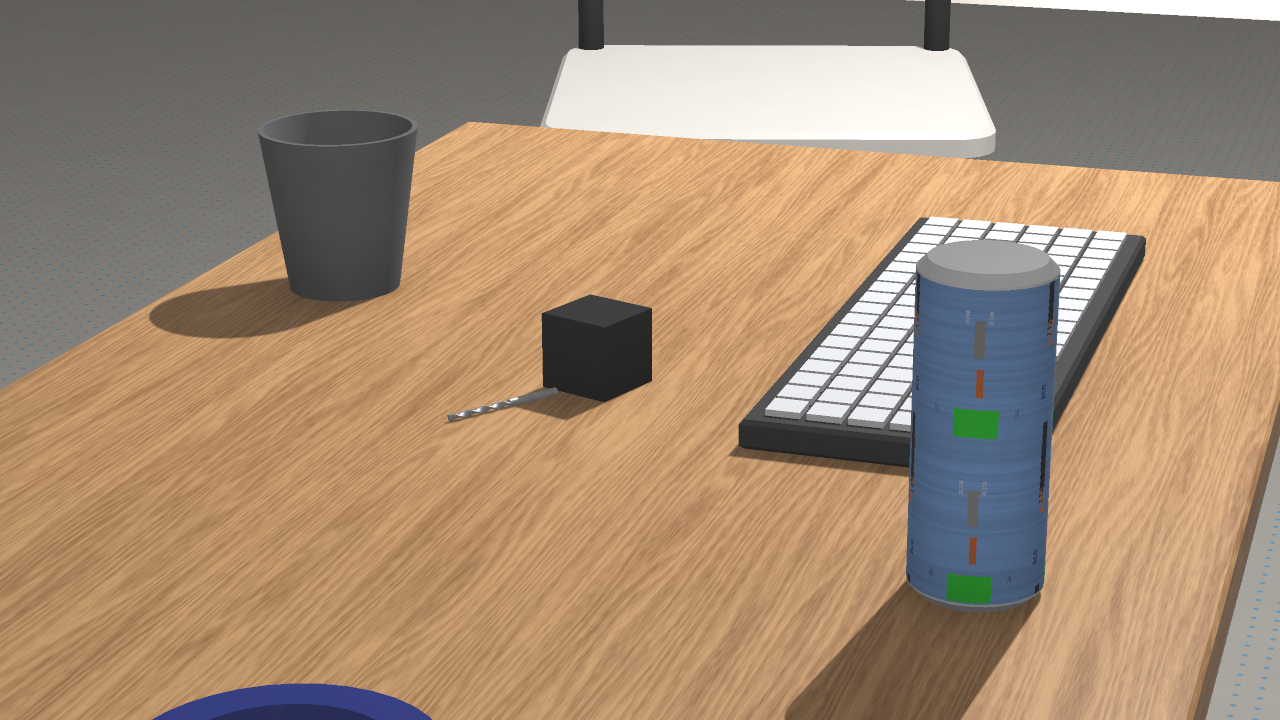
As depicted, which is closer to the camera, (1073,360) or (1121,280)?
(1073,360)

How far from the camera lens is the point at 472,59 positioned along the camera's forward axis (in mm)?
4892

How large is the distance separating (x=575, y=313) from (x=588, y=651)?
0.963ft

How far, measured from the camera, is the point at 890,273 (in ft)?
4.25

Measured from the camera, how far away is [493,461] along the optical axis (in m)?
1.08

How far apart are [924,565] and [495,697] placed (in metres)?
0.18

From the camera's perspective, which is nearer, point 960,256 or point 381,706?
point 381,706

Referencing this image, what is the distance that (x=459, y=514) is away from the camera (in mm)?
1027

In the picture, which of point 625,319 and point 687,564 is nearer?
point 687,564

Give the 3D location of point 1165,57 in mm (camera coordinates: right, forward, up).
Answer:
(1044, 4876, 601)

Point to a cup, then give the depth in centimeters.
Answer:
[341, 199], 128.3 centimeters

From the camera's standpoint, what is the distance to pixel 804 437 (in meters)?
1.08

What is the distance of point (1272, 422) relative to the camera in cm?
113.1

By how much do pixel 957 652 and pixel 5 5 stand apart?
16.093ft

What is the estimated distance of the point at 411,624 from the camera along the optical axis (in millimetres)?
924

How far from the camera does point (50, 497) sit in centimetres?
104.7

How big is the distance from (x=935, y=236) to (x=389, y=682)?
0.58 metres

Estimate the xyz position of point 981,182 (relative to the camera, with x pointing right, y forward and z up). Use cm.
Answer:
(21.4, 153.9, 11.1)
